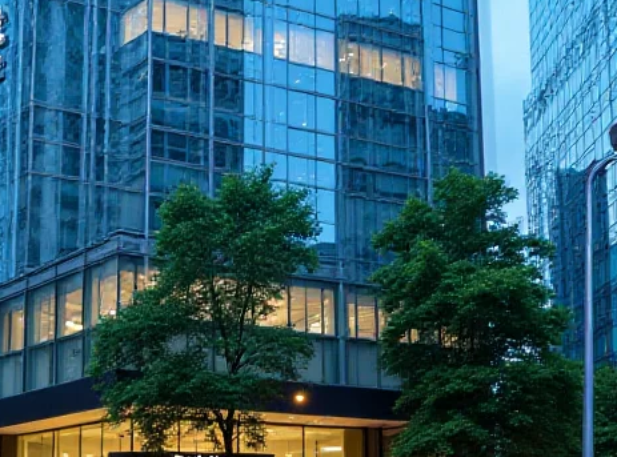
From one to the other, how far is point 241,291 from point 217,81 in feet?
96.3

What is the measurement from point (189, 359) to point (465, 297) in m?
10.4

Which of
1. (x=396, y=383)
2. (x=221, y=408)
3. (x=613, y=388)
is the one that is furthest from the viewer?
(x=613, y=388)

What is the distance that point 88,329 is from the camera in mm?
52465

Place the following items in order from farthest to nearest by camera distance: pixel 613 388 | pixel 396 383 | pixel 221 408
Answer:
1. pixel 613 388
2. pixel 396 383
3. pixel 221 408

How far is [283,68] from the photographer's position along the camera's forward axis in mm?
75406

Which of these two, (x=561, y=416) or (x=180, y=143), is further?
(x=180, y=143)

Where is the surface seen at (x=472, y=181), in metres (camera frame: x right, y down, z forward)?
(6.53, -1.87, 49.80)

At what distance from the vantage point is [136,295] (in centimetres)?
4623

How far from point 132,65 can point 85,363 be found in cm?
2449

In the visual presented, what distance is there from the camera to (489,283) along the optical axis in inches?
1814

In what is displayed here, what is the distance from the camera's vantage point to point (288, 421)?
186 ft

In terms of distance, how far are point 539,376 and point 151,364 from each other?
1411 cm

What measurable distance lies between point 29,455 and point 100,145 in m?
19.4

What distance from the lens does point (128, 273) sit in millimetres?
51812

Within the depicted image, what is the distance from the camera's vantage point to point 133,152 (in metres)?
70.2

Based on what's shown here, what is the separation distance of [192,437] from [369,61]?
3279 centimetres

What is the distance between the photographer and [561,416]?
157 ft

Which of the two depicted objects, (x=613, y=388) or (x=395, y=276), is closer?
(x=395, y=276)

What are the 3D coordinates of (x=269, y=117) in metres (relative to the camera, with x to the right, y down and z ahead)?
(-2.32, -6.66, 74.26)

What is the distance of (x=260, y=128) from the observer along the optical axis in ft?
242

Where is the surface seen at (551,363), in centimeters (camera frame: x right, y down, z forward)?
(908, 504, 4722)

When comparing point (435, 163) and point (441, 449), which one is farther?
point (435, 163)
